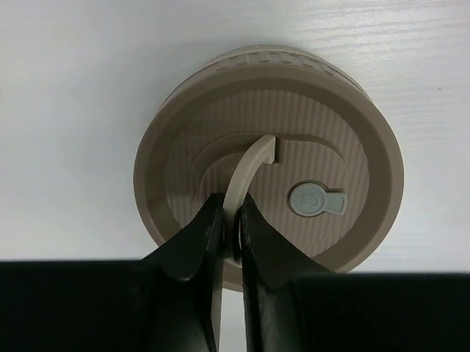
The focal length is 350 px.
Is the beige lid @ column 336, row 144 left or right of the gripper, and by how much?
42 millimeters right
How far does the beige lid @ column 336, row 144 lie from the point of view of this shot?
137 millimeters
